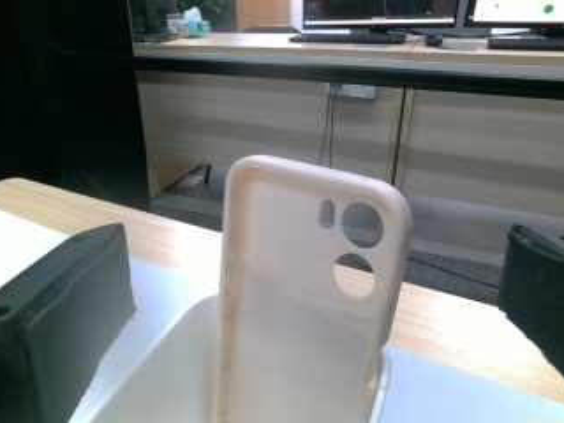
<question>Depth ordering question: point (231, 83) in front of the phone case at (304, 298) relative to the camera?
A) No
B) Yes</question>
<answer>A</answer>
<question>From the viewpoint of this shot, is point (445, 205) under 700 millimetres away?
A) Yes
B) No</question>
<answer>B</answer>
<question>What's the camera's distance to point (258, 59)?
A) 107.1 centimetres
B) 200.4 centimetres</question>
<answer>A</answer>
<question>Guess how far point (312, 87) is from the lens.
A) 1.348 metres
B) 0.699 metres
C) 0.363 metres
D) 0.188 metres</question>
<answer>A</answer>
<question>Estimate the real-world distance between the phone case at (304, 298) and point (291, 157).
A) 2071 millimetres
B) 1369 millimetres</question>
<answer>B</answer>
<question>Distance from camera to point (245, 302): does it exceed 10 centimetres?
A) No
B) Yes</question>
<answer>B</answer>
